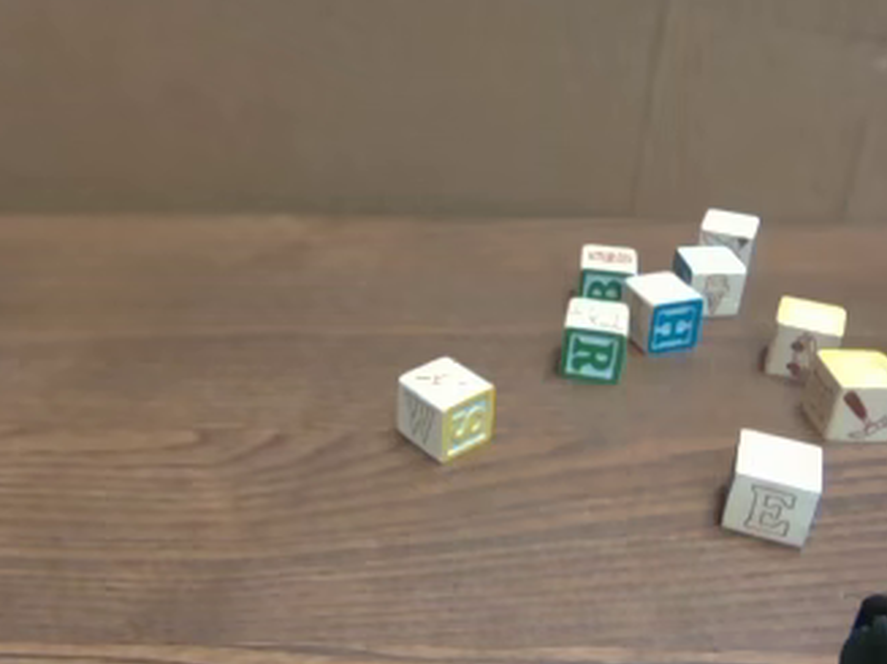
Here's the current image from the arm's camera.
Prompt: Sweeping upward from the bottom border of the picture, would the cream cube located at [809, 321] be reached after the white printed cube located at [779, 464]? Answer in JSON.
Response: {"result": "yes"}

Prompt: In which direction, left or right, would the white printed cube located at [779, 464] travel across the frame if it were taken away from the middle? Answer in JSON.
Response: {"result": "right"}

